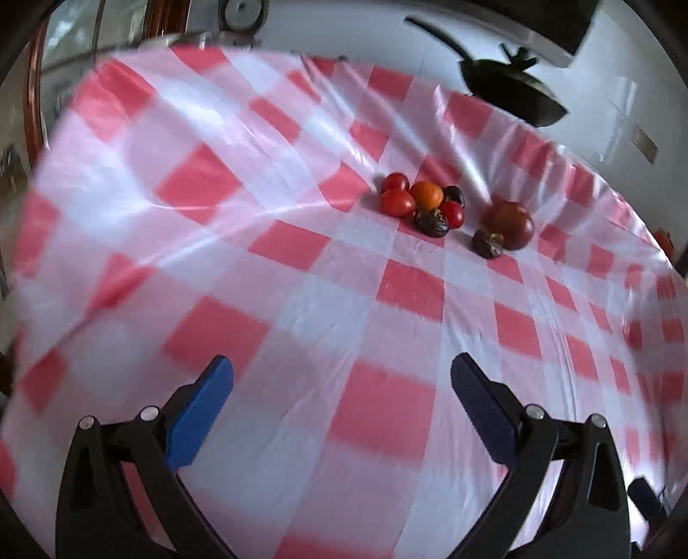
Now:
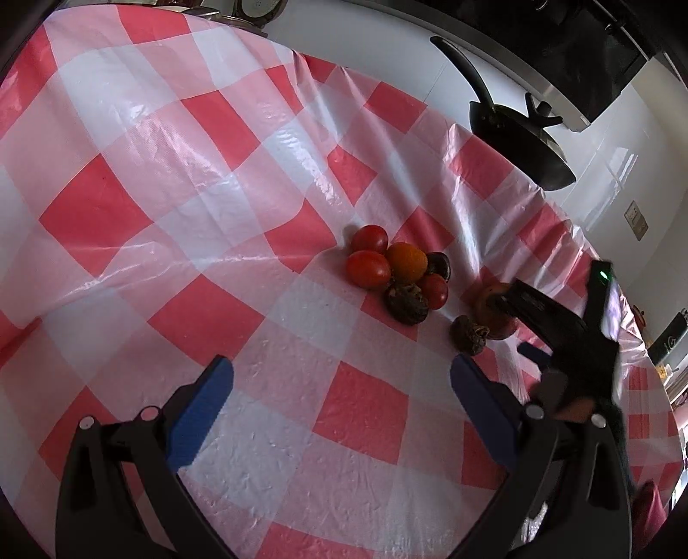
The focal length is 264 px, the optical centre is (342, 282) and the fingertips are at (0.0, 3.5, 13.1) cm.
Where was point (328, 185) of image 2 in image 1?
[355, 149]
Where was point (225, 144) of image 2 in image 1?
[281, 130]
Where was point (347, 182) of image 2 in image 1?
[368, 146]
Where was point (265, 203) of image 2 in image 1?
[315, 164]
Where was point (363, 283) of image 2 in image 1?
[396, 213]
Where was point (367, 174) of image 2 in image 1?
[382, 137]
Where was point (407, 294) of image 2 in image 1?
[431, 217]
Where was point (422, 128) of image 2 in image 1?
[415, 94]
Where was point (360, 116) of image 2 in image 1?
[366, 96]
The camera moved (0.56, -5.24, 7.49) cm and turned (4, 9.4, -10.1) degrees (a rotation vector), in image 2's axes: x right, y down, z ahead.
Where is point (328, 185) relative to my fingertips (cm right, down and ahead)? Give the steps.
In image 1: (355, 149)
Lens distortion: too large to triangulate
Depth ≈ 23.2 cm
Right of the camera ≈ -1.3 cm
Down from the camera ≈ -9.0 cm
Offset = (right, down, depth) - fingertips = (-1.3, -9.0, 23.2) - (0.0, 3.5, 13.1) = (-1.3, -12.5, 10.1) cm
Would closing now pinch that exact spot? no
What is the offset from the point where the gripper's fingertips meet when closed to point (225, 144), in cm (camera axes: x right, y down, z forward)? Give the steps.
In image 1: (281, 130)
Lens distortion: too large to triangulate
Depth ≈ 13.4 cm
Right of the camera ≈ -7.2 cm
Down from the camera ≈ -8.4 cm
Offset = (right, down, depth) - fingertips = (-7.2, -8.4, 13.4) - (0.0, 3.5, 13.1) = (-7.2, -11.9, 0.3) cm
Would closing now pinch that exact spot? no
